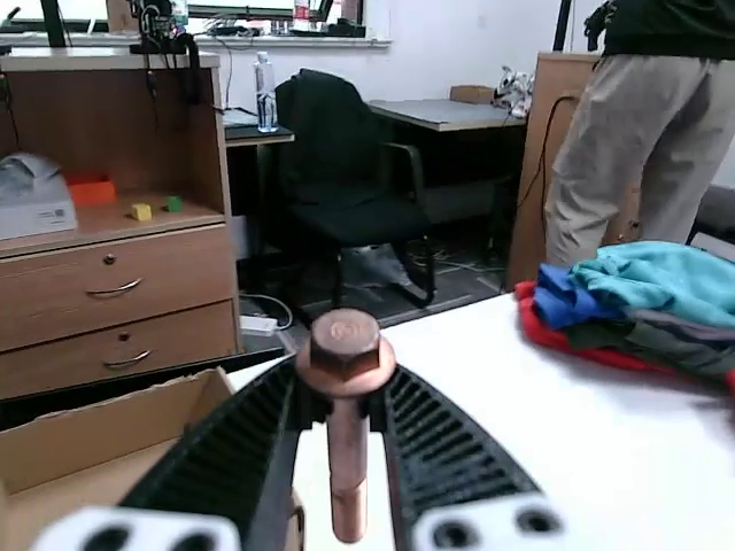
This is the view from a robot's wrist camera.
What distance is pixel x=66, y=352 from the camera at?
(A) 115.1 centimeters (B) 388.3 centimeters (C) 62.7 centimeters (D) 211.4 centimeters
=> (A) 115.1 centimeters
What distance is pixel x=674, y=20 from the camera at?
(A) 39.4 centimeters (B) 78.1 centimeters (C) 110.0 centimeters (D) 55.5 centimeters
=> (C) 110.0 centimeters
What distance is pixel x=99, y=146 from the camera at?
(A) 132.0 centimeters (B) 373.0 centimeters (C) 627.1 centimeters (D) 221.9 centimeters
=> (A) 132.0 centimeters
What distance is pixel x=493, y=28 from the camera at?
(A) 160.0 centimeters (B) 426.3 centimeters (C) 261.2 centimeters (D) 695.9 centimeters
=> (C) 261.2 centimeters
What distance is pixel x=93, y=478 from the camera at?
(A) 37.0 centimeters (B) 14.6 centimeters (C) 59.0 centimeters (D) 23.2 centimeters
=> (A) 37.0 centimeters
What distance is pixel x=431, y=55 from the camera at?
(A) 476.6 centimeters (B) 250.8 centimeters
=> (B) 250.8 centimeters
